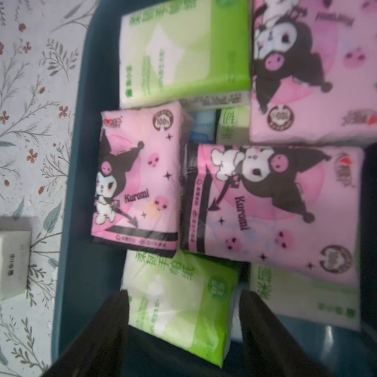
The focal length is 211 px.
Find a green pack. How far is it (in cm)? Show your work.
Position in the image: (178, 313)
Edges: (122, 286), (229, 317)
Apparent size = √((229 - 122)² + (317 - 286)²) = 111 px
Real size ≈ 6.9 cm
Depth = focal length · real size / apparent size = 211 · 6.9 / 111 = 13.1 cm
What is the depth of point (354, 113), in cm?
8.5
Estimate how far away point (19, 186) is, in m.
0.219
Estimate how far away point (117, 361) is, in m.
0.084
